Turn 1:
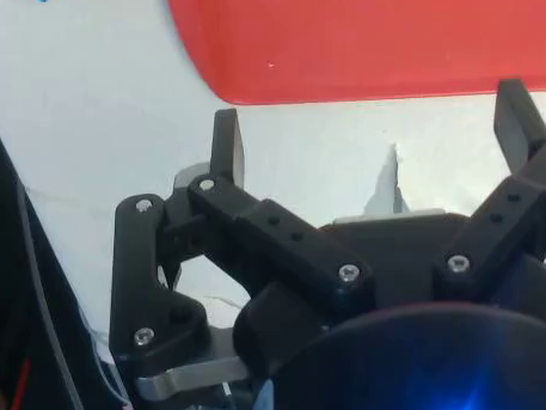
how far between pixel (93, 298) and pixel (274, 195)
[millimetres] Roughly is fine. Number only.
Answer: 288
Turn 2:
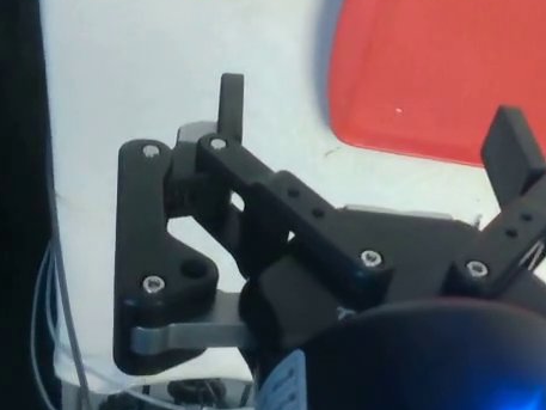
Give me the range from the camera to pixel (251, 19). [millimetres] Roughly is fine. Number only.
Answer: 511
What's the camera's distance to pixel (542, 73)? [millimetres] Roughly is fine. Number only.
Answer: 540
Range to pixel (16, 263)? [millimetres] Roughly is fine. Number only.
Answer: 1197
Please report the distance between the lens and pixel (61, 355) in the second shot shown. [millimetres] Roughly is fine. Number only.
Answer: 823
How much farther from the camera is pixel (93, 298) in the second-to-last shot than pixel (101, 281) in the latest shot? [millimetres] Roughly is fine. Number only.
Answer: 151
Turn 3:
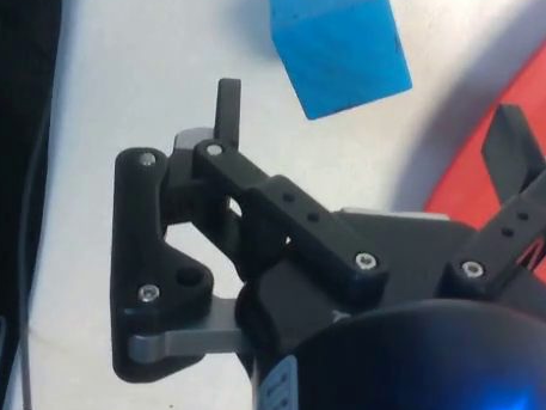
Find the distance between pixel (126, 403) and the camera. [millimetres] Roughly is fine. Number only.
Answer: 587
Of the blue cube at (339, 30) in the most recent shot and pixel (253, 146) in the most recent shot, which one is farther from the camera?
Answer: pixel (253, 146) in the most recent shot
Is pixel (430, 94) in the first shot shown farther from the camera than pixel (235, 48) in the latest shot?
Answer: yes
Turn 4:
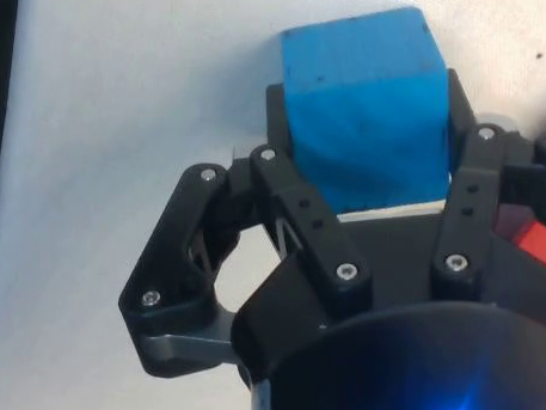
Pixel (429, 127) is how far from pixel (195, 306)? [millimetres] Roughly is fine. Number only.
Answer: 99
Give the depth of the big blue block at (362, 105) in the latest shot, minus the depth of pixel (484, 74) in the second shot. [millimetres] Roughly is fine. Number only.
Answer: -327
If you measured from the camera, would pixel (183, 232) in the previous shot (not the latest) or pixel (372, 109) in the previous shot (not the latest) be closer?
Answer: pixel (372, 109) in the previous shot (not the latest)
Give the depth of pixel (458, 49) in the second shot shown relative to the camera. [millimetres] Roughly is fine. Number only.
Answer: 526
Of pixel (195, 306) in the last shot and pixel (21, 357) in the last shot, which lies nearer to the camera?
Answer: pixel (195, 306) in the last shot
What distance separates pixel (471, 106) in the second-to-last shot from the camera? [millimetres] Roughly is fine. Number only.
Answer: 389
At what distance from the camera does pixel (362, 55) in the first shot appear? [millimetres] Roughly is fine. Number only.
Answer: 620
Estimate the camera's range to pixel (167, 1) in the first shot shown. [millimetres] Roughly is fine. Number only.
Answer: 588
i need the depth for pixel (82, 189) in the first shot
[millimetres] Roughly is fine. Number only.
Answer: 745
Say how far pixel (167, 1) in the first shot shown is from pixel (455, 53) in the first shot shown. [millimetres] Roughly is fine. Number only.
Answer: 244
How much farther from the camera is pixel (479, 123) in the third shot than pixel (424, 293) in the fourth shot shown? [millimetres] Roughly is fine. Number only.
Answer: 218
